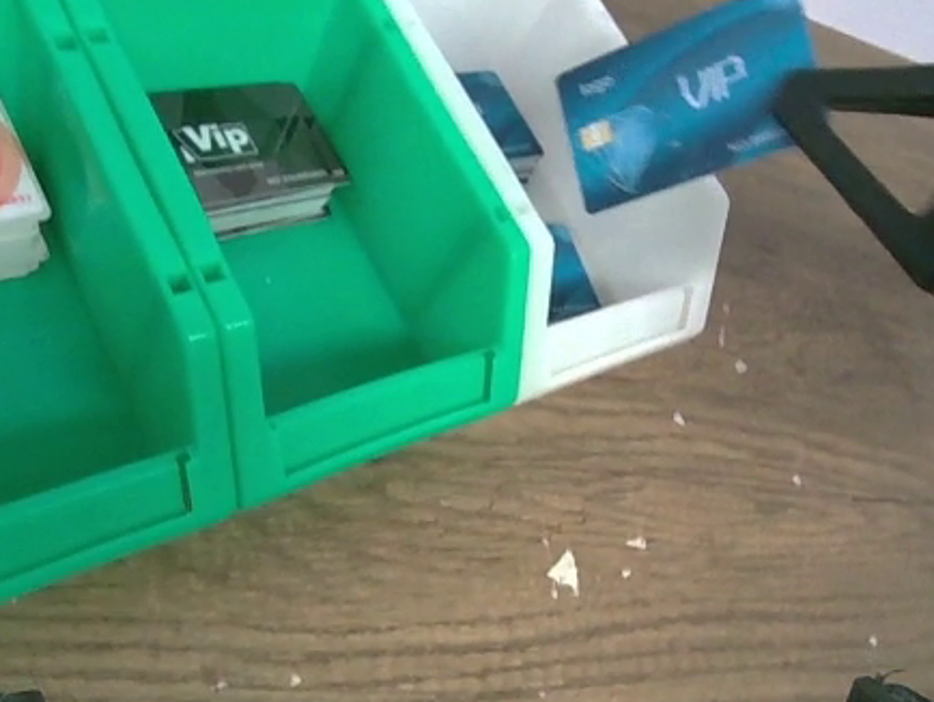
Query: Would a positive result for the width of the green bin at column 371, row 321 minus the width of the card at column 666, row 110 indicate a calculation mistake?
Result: no
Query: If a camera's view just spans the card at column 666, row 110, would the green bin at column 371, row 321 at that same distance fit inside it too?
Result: no
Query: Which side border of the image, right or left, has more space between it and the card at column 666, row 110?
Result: left
